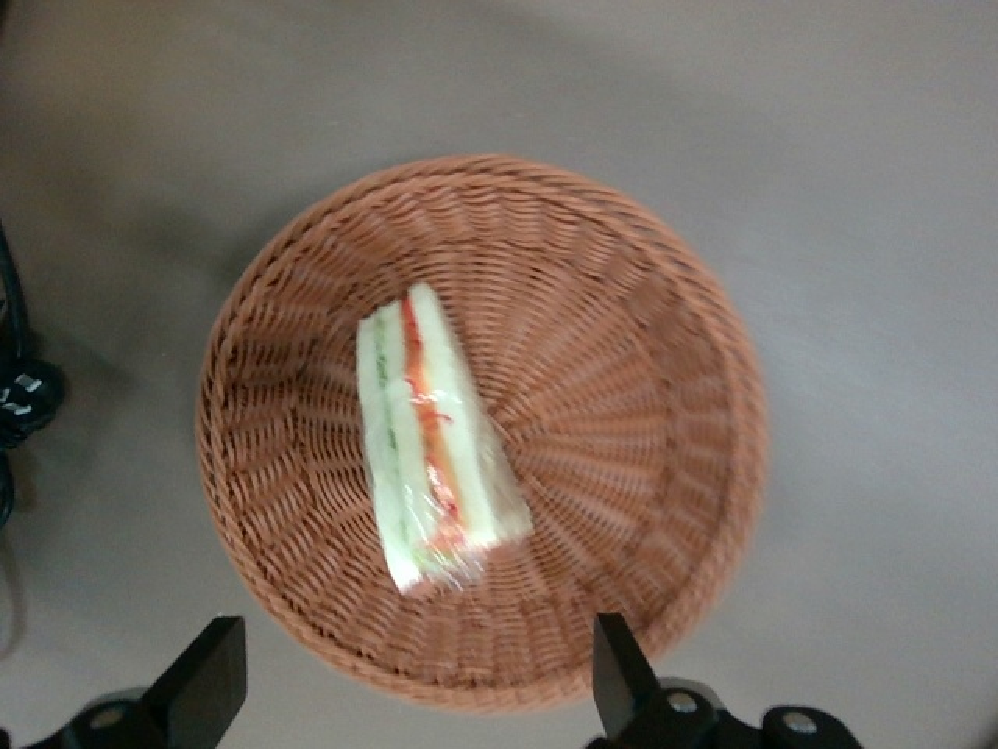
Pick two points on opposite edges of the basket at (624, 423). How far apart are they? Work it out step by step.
Actual size ≈ 29.3 cm
Edges: (228, 553), (733, 311)
Size in pixels = √((733 - 228)² + (553 - 311)²) = 560 px
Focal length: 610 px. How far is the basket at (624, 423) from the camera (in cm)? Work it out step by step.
Depth = focal length × actual size / size in pixels = 610 × 29.3 / 560 = 31.9 cm
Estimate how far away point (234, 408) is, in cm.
32.5
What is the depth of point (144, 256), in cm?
35.8
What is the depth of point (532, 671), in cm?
33.6
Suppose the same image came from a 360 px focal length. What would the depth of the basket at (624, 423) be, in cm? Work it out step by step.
Depth = focal length × actual size / size in pixels = 360 × 29.3 / 560 = 18.8 cm
